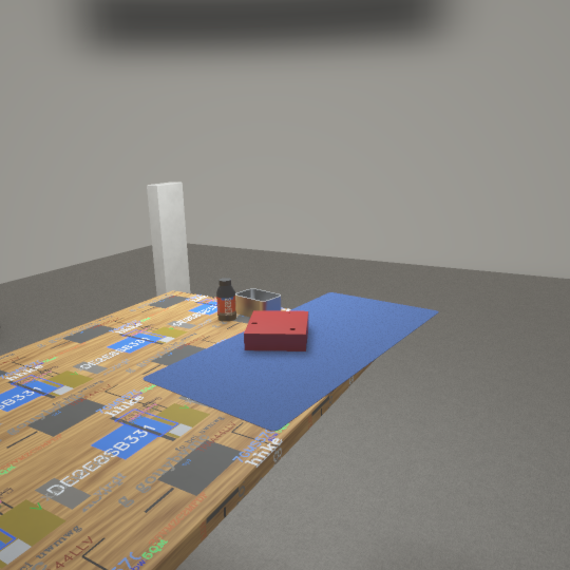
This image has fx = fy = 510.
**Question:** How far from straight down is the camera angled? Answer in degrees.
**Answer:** 74

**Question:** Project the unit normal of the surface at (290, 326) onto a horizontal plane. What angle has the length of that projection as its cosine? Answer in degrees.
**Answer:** 90

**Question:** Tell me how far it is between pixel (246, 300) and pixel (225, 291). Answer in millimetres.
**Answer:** 66

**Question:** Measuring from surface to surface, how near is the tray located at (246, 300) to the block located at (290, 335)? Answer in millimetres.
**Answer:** 44

